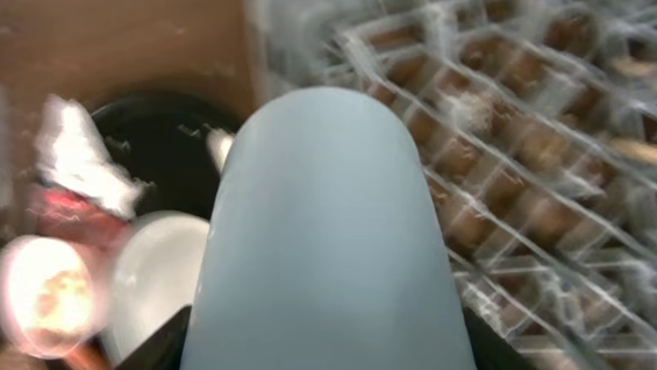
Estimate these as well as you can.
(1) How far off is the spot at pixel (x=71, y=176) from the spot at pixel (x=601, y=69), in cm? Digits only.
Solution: 49.0
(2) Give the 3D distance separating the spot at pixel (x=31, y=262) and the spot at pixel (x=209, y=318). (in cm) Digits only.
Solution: 44.2
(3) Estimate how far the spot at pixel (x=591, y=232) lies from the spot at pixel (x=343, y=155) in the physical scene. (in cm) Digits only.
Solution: 24.4
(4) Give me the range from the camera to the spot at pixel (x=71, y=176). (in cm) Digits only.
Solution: 40.0
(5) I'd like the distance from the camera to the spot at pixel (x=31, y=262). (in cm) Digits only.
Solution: 39.1
